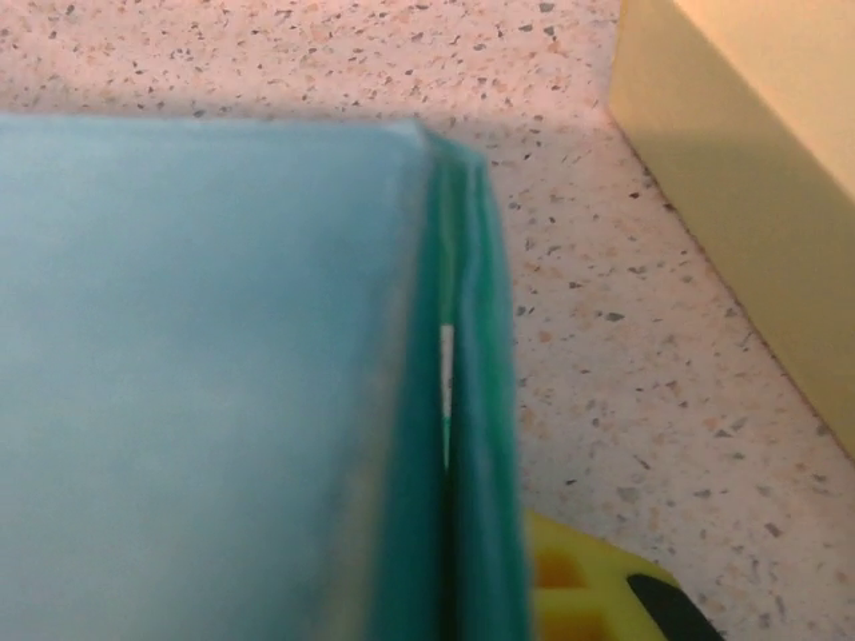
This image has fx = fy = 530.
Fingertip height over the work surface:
1 inch
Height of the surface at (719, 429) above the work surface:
0 inches
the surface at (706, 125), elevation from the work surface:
1 inch
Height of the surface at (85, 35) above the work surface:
0 inches
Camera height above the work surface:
5 inches
